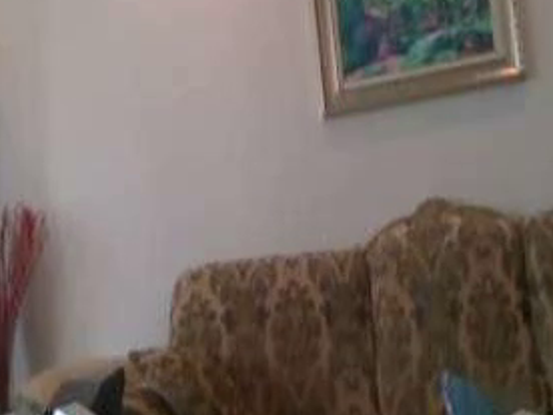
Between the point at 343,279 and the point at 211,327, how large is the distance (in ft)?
1.63

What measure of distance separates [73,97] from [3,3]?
0.53 meters

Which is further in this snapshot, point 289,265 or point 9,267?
point 9,267

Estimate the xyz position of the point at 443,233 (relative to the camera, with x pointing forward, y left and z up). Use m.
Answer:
(2.349, -0.589, -0.065)

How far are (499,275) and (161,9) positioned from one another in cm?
164.0

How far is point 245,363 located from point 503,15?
4.736 feet

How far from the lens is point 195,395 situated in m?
1.97

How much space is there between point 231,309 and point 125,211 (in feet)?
2.33

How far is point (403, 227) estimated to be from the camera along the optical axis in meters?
2.41

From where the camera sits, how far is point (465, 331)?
7.325 ft

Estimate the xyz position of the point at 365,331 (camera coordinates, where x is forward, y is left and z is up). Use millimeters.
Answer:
(2307, -306, -321)

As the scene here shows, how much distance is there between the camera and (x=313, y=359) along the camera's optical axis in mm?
2295

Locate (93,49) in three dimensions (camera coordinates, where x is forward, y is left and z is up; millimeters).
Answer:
(2914, 841, 545)

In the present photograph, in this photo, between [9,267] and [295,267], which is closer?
[295,267]

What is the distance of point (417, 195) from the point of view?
2.62 m

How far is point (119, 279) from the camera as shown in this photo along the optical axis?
280.6 centimetres

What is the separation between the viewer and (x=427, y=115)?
2642 millimetres

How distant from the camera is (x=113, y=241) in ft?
9.27

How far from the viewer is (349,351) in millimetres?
2287

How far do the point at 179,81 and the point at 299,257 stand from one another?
855 mm
